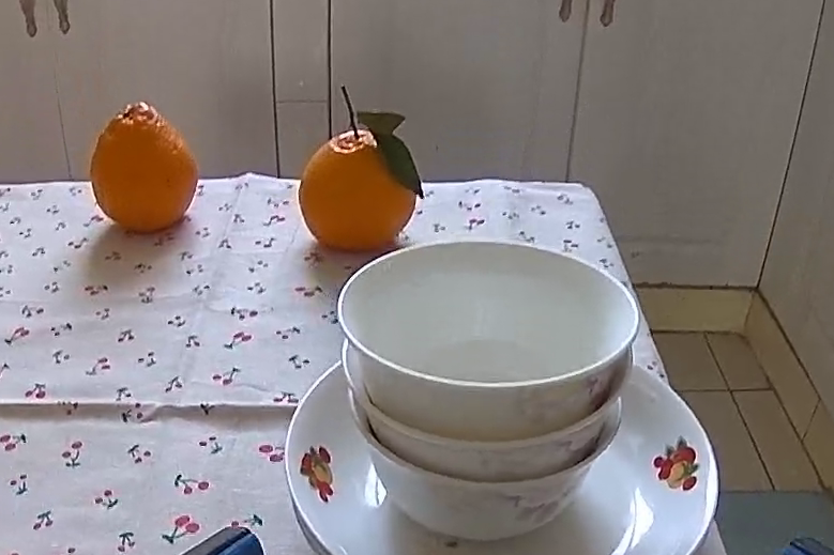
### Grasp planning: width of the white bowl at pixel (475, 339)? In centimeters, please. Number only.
10.6

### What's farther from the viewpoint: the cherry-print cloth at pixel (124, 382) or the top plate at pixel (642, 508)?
cherry-print cloth

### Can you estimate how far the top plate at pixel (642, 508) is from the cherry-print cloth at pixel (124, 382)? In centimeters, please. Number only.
29.1

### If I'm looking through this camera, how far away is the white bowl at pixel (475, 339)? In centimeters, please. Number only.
32.9

